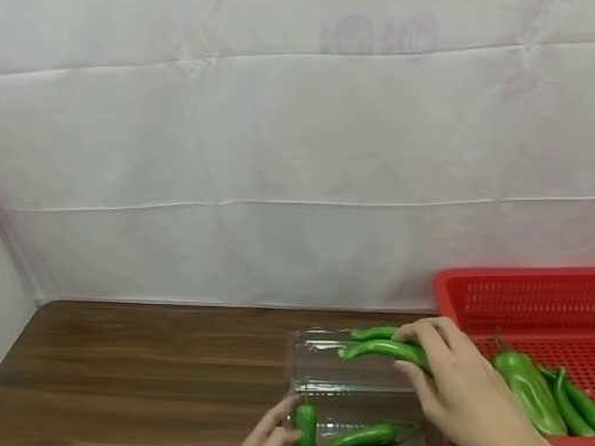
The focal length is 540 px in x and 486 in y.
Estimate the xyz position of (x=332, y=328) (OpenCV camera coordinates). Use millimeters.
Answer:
(50, 164, 774)

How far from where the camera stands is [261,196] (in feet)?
2.149

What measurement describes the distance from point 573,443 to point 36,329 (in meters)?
0.687

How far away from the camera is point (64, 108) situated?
58.4 cm

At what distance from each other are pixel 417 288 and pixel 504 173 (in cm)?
21.5

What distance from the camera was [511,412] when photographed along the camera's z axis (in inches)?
17.02

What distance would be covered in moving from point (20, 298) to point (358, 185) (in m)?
0.509

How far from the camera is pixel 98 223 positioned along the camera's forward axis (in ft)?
2.314

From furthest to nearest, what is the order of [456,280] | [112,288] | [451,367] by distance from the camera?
[112,288] > [456,280] > [451,367]

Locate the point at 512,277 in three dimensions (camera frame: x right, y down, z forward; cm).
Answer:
(27.8, 7.8, 71.5)

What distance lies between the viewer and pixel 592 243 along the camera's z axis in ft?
2.254

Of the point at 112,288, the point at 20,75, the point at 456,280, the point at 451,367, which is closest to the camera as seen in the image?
the point at 451,367

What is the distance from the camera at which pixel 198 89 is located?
1.852ft

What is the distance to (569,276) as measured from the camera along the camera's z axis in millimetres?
711

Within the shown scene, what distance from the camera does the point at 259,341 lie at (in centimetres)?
74.8

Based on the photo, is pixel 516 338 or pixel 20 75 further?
pixel 516 338

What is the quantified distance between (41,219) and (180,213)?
191 millimetres

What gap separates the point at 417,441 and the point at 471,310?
199mm

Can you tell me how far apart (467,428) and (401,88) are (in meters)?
0.349

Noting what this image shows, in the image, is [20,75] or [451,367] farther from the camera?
[20,75]

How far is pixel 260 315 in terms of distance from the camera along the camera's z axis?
2.630ft

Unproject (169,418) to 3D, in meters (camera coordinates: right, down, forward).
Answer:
(-0.150, 0.254, 0.643)
